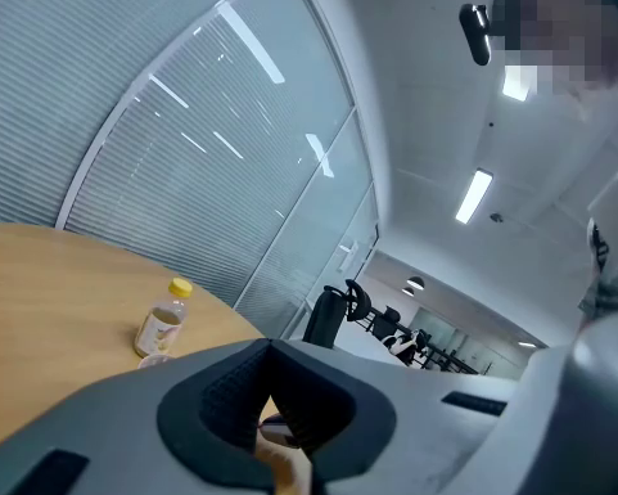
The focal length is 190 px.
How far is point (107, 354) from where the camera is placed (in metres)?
0.20

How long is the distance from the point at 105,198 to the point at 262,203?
80.5 centimetres

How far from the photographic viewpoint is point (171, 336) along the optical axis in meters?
0.28

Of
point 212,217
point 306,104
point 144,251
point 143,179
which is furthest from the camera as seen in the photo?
point 306,104

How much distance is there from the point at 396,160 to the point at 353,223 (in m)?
1.36

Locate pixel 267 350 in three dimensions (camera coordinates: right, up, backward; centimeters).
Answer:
(-2.1, -5.7, -9.7)

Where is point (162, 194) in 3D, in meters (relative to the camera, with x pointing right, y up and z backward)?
(-0.587, 0.221, -0.634)

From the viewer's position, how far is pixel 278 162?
1.08 meters

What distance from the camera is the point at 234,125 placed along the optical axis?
0.76 metres

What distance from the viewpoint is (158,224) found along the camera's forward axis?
0.67m

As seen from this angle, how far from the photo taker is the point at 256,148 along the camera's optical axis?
914 mm

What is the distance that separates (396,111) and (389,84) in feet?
1.43

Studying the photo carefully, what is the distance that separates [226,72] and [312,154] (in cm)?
78.3

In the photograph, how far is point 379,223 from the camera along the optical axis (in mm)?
3464

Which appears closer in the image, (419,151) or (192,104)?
(192,104)

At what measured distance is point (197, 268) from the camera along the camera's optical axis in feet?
3.02

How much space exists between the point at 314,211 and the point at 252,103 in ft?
3.18

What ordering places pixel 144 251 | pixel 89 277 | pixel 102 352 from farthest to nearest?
1. pixel 144 251
2. pixel 89 277
3. pixel 102 352

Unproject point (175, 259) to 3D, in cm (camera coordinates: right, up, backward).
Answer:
(-63.8, -5.8, -79.3)

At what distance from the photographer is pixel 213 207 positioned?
0.86m

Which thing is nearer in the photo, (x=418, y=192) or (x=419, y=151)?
(x=419, y=151)

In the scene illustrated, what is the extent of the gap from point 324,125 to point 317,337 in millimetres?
1330

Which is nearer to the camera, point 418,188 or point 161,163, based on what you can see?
point 161,163
